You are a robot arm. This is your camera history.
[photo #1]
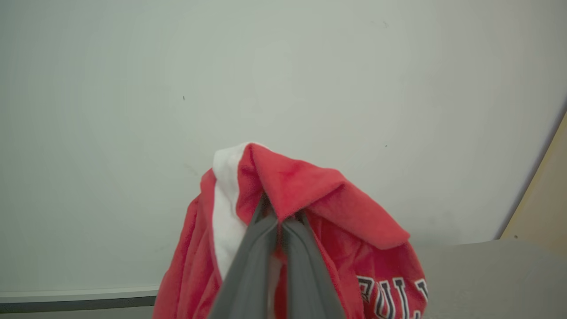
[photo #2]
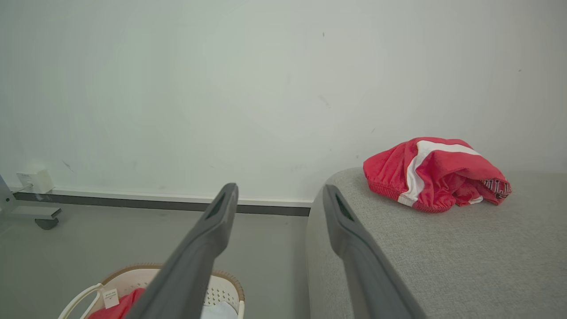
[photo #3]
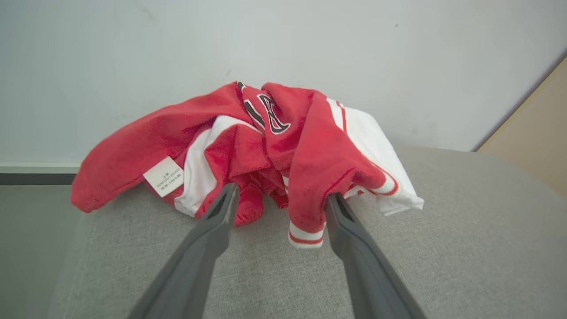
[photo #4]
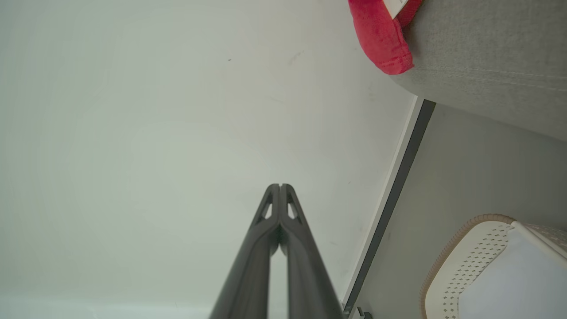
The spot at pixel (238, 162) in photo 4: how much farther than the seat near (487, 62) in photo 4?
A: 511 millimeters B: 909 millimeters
A: 511 millimeters
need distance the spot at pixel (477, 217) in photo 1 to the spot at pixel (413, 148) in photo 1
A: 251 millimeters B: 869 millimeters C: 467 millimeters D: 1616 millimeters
C: 467 millimeters
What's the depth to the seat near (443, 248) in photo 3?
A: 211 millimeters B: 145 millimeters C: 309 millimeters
A: 211 millimeters
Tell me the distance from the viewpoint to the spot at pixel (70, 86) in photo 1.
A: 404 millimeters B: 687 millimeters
A: 404 millimeters
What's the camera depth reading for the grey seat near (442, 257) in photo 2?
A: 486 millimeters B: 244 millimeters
B: 244 millimeters
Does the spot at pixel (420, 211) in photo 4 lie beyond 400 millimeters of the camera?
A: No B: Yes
B: Yes
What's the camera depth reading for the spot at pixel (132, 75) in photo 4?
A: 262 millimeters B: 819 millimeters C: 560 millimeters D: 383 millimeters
C: 560 millimeters
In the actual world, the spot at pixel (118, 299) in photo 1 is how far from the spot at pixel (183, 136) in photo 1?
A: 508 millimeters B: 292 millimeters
A: 508 millimeters
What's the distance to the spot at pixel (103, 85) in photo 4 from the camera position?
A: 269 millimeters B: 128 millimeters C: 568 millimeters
C: 568 millimeters
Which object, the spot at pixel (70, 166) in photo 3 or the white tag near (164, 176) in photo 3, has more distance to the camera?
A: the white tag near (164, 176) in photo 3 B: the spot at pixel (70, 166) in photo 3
B: the spot at pixel (70, 166) in photo 3
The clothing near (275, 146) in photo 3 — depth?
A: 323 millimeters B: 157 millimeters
B: 157 millimeters
